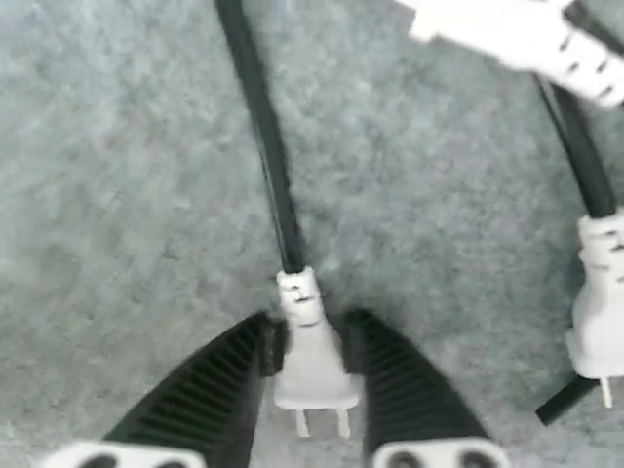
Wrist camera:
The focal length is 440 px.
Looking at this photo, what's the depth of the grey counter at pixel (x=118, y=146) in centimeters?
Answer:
11 centimeters
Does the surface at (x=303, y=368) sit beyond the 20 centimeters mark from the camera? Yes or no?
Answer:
No
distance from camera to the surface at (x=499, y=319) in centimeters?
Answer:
12 centimeters
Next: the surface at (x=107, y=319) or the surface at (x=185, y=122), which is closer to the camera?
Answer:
The surface at (x=185, y=122)
